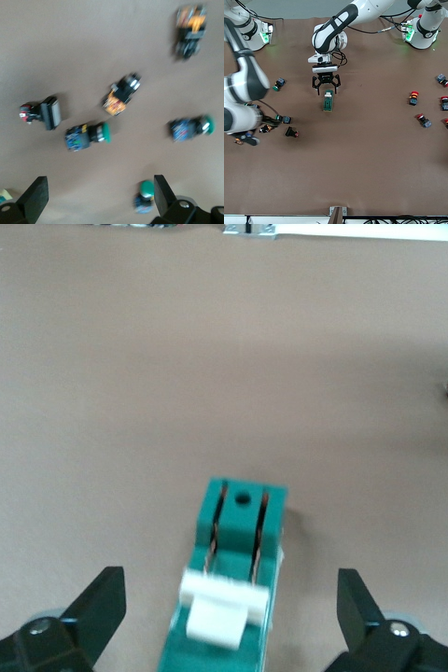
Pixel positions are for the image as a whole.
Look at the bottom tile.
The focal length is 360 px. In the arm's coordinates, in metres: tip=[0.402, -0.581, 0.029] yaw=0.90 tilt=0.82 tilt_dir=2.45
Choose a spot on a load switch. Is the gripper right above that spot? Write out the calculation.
Load switch: pixel (233, 589)
Where the gripper would land: (231, 588)
Offset right in the image ≈ 0.002 m
Offset up in the image ≈ -0.004 m
Image right, in the arm's axes = (cos(yaw), sin(yaw)) = (cos(0.90), sin(0.90)) = (0.622, 0.783)
Image up, in the arm's axes = (-sin(yaw), cos(yaw)) = (-0.783, 0.622)
Move = offset right × image right + offset up × image up = 0.002 × (0.622, 0.783) + (-0.004) × (-0.783, 0.622) = (0.004, -0.001) m
Target = tip + move = (0.402, -0.581) + (0.004, -0.001) = (0.406, -0.582) m
Distance to move = √(0.004² + (-0.001)²) = 0.004 m
Lined up (within 0.02 m)? 0.004 < 0.02, so yes
